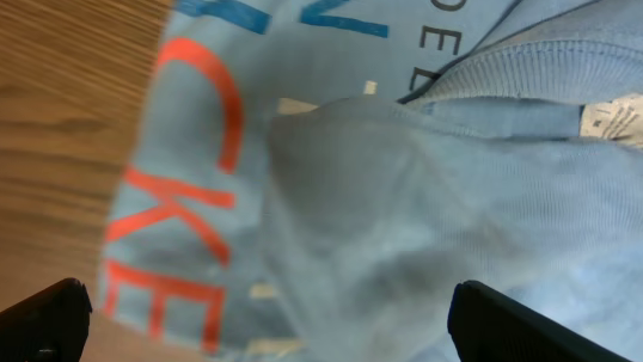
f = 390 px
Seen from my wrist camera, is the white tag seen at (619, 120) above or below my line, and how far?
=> up: 1.1 inches
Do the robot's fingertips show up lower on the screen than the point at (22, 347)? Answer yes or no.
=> no
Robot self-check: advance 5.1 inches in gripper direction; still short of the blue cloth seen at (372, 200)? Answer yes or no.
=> no
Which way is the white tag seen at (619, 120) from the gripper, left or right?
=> right
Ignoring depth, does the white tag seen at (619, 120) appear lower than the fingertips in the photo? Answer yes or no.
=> no
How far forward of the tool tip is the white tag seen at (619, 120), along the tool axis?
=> 2.1 inches
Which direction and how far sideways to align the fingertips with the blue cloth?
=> right: 1.5 inches
